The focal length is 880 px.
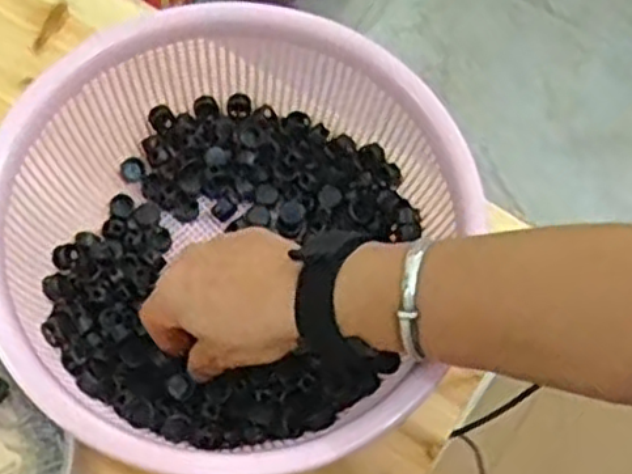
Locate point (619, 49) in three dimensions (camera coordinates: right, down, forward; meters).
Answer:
(0.562, -0.348, 1.642)

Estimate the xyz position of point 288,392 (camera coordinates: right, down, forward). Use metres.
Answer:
(-0.017, 0.093, 0.527)

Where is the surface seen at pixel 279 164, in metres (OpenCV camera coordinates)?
(-0.025, -0.049, 0.588)

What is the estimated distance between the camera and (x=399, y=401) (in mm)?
456

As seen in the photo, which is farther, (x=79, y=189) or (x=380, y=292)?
(x=79, y=189)

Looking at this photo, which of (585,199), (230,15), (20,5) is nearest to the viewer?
(230,15)

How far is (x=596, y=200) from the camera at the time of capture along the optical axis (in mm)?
1505

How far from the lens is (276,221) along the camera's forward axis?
1.898 feet

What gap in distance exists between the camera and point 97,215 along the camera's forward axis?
0.573 meters

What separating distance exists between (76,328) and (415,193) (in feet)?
0.748

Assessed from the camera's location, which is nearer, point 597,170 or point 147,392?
point 147,392

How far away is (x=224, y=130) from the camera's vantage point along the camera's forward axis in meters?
0.596

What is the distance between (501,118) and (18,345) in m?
1.242

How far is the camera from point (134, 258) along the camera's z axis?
56.4cm

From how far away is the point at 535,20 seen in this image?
1.621 m

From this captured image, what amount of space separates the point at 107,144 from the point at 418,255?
0.878ft

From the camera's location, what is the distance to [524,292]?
1.223ft

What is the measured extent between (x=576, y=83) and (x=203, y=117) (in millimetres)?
1163

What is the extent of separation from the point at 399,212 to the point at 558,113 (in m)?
1.105

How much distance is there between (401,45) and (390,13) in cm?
6.7

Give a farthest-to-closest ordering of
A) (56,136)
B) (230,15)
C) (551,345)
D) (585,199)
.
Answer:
(585,199)
(56,136)
(230,15)
(551,345)

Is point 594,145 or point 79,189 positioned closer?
point 79,189

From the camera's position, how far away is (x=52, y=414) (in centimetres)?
44.6
